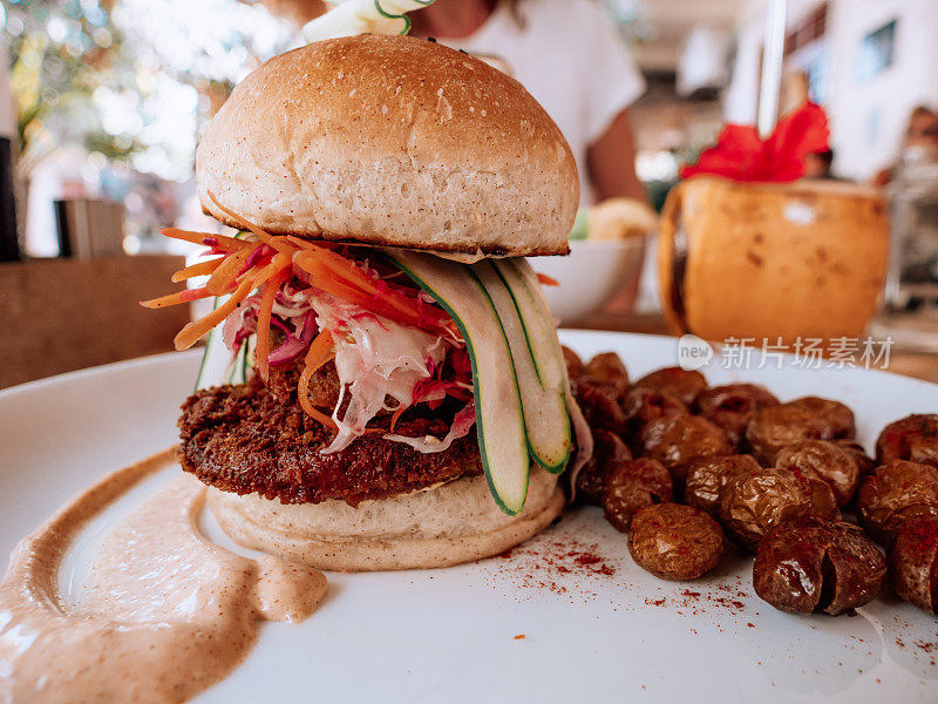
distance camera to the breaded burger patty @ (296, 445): 9.3 in
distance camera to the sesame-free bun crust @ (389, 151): 8.6 in
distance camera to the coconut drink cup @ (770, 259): 15.4 in
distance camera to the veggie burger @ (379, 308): 9.4 in
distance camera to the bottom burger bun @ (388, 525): 9.5 in
